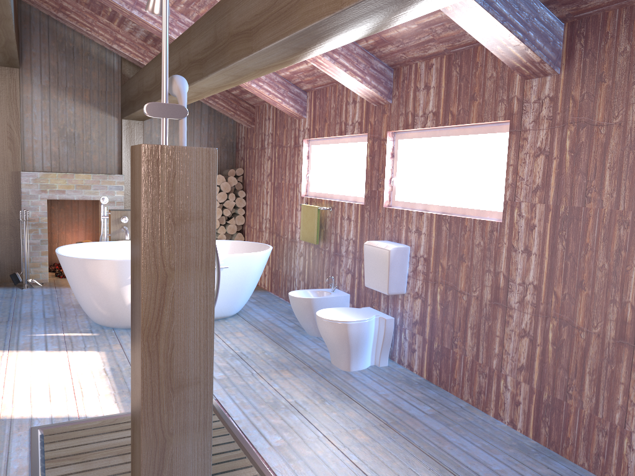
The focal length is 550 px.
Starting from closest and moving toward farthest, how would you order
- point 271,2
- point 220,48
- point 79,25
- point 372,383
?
point 271,2, point 220,48, point 372,383, point 79,25

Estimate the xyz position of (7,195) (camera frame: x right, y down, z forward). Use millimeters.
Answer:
(-3569, -488, 6323)

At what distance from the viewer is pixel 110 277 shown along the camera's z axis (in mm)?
4485

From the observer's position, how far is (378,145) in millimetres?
4351

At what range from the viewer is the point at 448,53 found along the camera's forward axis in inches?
140

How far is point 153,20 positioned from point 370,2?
3.54 m

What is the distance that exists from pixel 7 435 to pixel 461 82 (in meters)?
3.27

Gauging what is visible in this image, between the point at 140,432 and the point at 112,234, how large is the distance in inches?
157

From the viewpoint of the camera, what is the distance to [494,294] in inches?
128

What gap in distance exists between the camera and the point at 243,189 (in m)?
7.34

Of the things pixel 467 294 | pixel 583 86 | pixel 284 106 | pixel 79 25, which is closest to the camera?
pixel 583 86

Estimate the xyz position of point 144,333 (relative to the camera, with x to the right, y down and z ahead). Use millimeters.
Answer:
(-594, 328, 1885)

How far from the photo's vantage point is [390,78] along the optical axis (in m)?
4.15

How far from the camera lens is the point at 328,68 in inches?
159

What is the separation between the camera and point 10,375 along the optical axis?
364 centimetres

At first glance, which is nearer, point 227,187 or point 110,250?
point 110,250

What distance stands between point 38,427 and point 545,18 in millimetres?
3354

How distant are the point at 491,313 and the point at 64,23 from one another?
17.9ft

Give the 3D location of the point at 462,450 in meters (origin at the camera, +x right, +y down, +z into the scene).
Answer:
(0.76, 1.11, 2.86)

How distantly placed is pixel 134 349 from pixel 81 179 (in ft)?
16.8

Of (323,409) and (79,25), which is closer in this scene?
(323,409)

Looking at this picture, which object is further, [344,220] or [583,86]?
[344,220]

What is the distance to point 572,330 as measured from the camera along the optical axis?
278 cm
